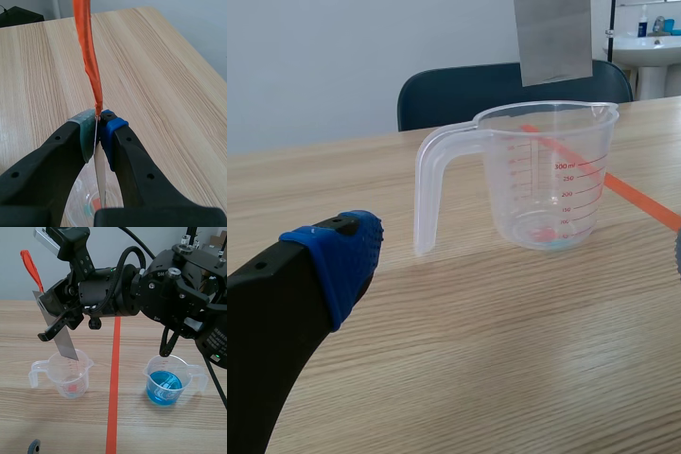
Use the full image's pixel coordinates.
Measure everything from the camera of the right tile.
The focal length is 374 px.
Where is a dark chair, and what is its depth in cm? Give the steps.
Location: (500, 90)
Edge pixels: (398, 103), (623, 73)
Apparent size = sqrt((623 - 398)^2 + (103 - 73)^2) = 227 px
True size: about 42.1 cm
Depth = focal length * true size / apparent size = 374 * 42.1 / 227 = 69.4 cm
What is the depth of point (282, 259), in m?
0.077
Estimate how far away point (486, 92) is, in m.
0.696
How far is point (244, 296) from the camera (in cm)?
6.6
